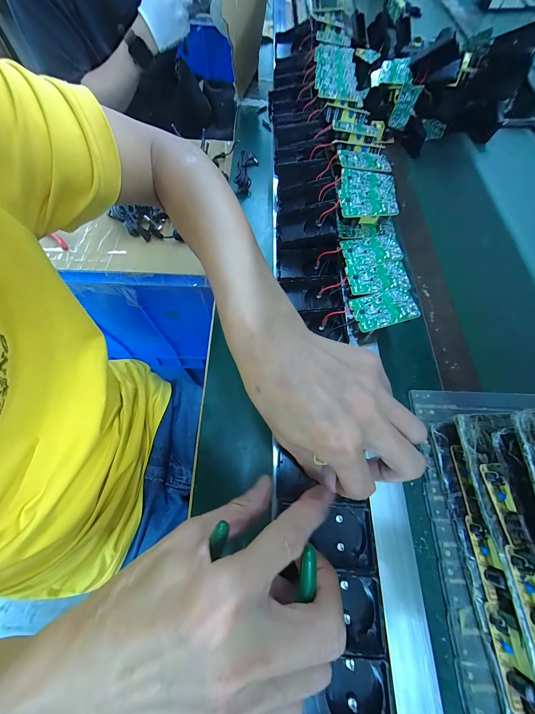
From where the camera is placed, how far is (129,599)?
0.438ft

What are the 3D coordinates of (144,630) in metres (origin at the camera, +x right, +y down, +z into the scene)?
(-0.057, 0.127, 0.122)

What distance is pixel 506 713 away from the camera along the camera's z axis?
197 mm

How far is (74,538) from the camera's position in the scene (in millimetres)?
308

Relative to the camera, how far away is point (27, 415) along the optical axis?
27.4 cm

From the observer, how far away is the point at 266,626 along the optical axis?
127 millimetres

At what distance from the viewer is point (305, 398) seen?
15.8 cm

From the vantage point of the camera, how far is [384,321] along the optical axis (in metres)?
0.26

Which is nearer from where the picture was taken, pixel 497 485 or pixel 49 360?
pixel 497 485

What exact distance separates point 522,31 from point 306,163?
563 mm

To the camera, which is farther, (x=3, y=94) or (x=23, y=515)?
(x=23, y=515)

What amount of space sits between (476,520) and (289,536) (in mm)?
210

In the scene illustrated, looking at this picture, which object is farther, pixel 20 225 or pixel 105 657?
pixel 20 225

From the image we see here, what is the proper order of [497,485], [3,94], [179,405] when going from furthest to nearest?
[179,405] → [497,485] → [3,94]

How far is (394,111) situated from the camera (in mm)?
495

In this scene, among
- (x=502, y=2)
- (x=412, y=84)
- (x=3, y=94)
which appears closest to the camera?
(x=3, y=94)

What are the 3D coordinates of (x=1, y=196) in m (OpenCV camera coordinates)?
(-0.191, -0.115, 0.188)

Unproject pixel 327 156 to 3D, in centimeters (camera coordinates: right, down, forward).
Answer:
(7.8, -26.2, 34.2)

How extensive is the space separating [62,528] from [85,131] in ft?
1.25

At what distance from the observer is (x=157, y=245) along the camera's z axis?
0.45 m

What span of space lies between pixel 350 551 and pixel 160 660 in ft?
0.47

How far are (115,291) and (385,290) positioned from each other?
16.49 inches

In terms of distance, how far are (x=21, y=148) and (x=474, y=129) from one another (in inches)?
31.96
